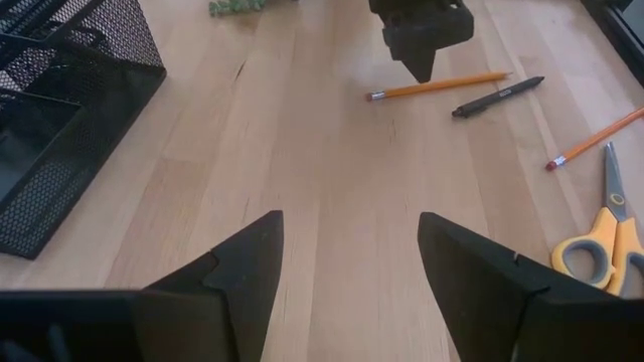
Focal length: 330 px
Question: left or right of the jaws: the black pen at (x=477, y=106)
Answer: Looks like right.

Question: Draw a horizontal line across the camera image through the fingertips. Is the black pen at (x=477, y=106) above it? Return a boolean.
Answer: True.

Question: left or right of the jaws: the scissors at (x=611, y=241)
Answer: Looks like right.

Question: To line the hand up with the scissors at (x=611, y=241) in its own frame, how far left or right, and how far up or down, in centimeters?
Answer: Move the gripper 22.2 cm right and 8.2 cm down.

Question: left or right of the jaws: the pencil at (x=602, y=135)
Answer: Looks like right.

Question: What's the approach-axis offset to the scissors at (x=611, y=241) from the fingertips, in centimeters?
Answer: 13.2 cm forward.

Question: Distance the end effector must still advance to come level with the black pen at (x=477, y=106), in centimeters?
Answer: Something like 25.2 cm.

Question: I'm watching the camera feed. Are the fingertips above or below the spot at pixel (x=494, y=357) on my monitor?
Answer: In the picture, the fingertips are above the spot at pixel (x=494, y=357).

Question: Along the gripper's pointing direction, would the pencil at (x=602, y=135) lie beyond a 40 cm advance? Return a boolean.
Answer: False

